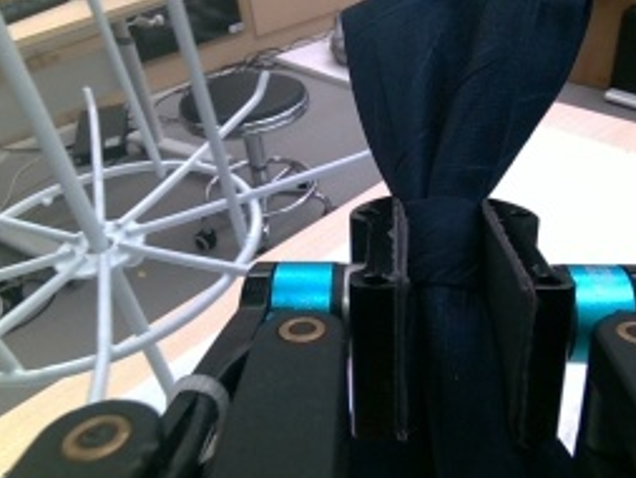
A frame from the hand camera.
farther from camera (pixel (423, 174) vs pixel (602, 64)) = Pixel (602, 64).
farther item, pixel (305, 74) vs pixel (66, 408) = Pixel (305, 74).
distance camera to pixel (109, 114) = 7.7 ft.
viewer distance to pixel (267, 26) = 9.3 ft.
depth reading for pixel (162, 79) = 8.5 ft.
